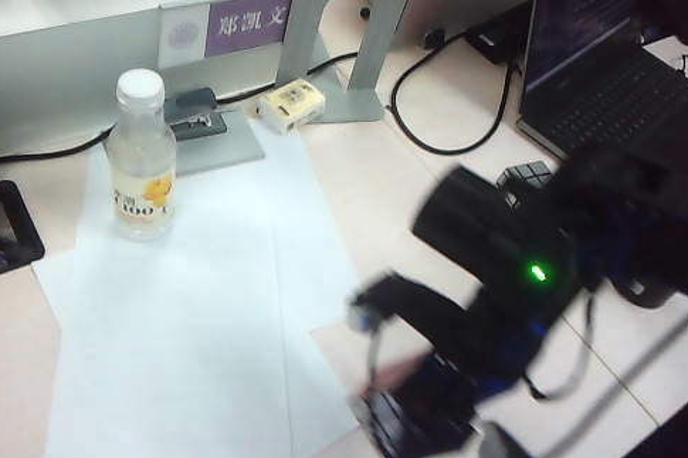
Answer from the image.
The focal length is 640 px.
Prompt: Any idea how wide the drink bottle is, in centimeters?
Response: 6.7 cm

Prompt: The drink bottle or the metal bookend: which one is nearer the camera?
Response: the drink bottle

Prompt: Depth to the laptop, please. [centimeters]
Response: 105.6 cm

